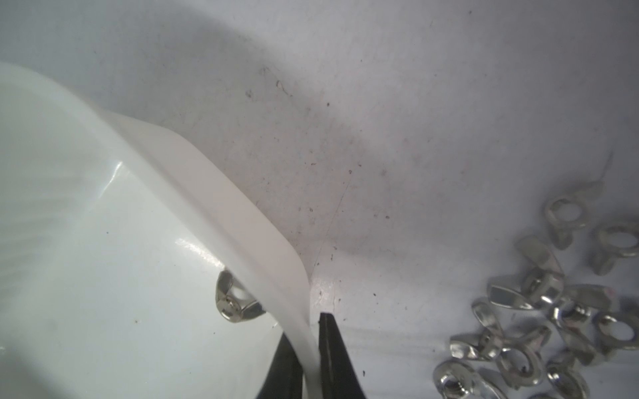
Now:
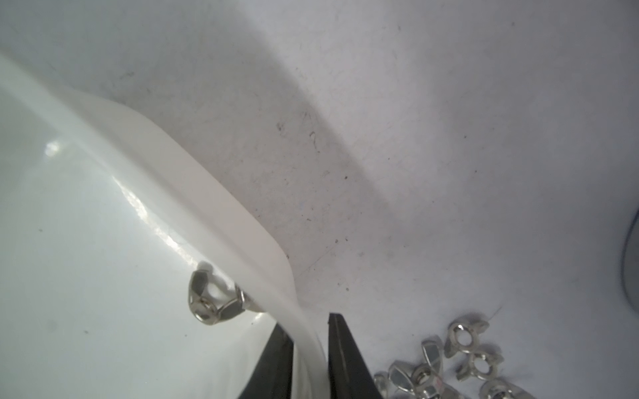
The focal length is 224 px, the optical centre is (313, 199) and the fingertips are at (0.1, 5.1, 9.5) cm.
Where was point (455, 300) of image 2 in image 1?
[544, 175]
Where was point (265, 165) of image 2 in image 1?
[252, 135]
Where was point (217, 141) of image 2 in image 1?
[207, 136]
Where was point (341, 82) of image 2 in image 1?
[280, 20]
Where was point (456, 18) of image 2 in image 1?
out of view
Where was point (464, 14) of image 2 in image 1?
out of view
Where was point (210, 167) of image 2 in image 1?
[211, 161]
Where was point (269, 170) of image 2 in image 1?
[258, 137]
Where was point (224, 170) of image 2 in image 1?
[224, 158]
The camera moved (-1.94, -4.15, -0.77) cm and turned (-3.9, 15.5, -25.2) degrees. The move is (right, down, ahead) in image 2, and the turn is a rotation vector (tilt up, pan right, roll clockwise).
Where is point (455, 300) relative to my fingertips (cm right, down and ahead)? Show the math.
Same point in image 1: (544, 175)
Lens distortion: small, but non-square pixels can throw off triangulation
Depth by eye ≈ 14.6 cm
Right of the camera ≈ 9.3 cm
Down from the camera ≈ 6.1 cm
From the fingertips = (right, down, depth) - fingertips = (9.3, 6.1, 14.6) - (0.1, 5.1, 9.5) = (9.2, 1.0, 5.1) cm
If I closed now, would that point be between the fingertips? no
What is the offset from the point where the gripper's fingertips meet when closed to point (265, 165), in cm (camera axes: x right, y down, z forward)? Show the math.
Same point in image 1: (252, 135)
Lens distortion: small
Without the rotation = (252, 135) rotated by (3.9, -15.5, 25.2) degrees = (222, 74)
Shift in y = 74 - 165 = -91 px
Pixels from centre = 74 - 199 = -125 px
Depth = (focal length * move down - pixels from centre * move ahead) / shift = (224 * (-4.15) - (-125) * (-0.77)) / (-91) = (-929.6 - 96.25) / (-91) = -1025.85 / (-91) = 11.3 cm
Right of the camera = (x - centre x) * depth / focal length = (265 - 313) * 11.3 / 224 = -2.4 cm
Down from the camera = (y - centre y) * depth / focal length = (165 - 199) * 11.3 / 224 = -1.7 cm
From the fingertips = (right, down, depth) - fingertips = (-2.4, -1.7, 11.3) - (0.1, 5.1, 9.5) = (-2.5, -6.8, 1.8) cm
If I closed now, would that point be between the fingertips? no
